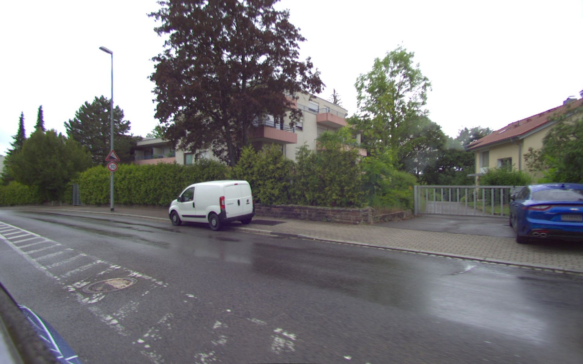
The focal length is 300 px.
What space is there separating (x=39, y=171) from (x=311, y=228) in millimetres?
30681

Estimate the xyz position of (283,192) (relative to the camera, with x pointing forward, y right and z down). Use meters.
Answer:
(13.22, -0.16, 0.49)

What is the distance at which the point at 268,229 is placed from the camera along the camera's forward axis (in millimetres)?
10430

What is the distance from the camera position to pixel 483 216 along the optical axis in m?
11.7

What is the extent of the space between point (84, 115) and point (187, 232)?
116 ft

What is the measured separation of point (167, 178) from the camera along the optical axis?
717 inches

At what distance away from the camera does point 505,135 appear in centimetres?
2448

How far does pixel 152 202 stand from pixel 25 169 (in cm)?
1792

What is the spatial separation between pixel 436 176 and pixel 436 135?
8.23 meters

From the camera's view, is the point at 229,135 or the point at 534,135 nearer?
the point at 229,135

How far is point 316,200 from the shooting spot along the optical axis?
12.3 meters

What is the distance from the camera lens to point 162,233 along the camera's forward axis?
1879cm

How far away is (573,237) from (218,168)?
13756 millimetres

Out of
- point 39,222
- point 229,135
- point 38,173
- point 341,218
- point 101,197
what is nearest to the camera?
point 341,218

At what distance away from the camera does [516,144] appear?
22986 millimetres

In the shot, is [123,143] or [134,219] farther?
[123,143]

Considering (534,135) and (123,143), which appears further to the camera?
(123,143)

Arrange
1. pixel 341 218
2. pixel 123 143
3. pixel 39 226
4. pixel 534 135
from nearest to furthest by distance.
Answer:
pixel 341 218 < pixel 39 226 < pixel 534 135 < pixel 123 143

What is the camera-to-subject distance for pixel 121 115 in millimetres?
40552

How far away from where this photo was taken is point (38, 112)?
44.7 metres

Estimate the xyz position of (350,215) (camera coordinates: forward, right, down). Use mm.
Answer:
(10892, 2285, 1219)

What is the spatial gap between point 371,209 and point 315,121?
20999mm

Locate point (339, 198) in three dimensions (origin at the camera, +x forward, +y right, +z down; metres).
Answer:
(11.44, 1.96, 0.64)
